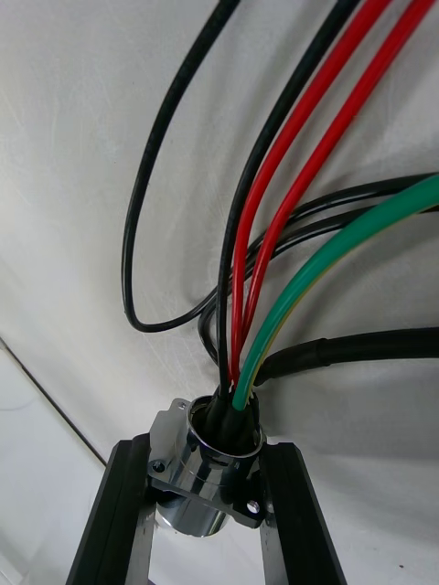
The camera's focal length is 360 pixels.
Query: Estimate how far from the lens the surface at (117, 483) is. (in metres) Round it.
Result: 0.08 metres.
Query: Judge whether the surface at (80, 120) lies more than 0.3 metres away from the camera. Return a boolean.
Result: False
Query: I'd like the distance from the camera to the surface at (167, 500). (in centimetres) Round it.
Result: 10 centimetres.
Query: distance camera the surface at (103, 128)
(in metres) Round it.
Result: 0.11 metres.
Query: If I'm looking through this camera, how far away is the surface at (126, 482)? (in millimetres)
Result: 82 millimetres.
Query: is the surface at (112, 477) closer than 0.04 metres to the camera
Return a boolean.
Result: False
